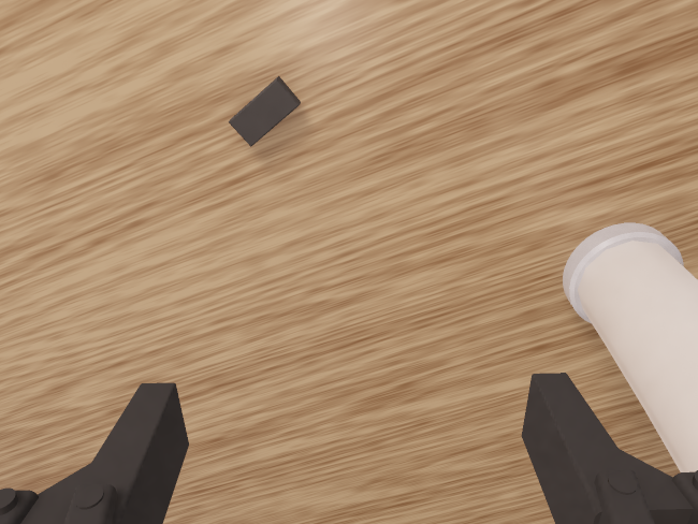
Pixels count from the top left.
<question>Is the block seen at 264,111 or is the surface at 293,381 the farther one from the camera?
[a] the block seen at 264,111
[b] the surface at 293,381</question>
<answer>[b]</answer>
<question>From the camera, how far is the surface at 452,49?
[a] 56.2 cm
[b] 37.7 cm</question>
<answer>[b]</answer>
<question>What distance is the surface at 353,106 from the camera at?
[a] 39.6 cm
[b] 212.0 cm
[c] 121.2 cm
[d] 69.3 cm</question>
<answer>[a]</answer>
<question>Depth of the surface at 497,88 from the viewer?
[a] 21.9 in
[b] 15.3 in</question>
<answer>[b]</answer>
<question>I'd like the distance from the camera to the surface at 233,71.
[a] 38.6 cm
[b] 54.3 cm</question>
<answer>[a]</answer>
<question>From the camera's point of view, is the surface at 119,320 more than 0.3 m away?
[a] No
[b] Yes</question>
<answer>[b]</answer>
